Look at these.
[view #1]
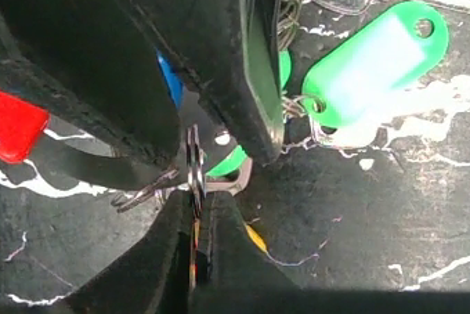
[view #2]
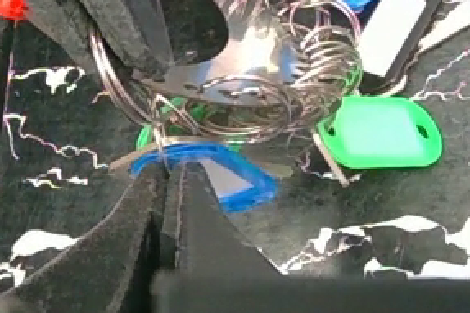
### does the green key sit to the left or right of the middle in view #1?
Right

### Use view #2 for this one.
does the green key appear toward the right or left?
Right

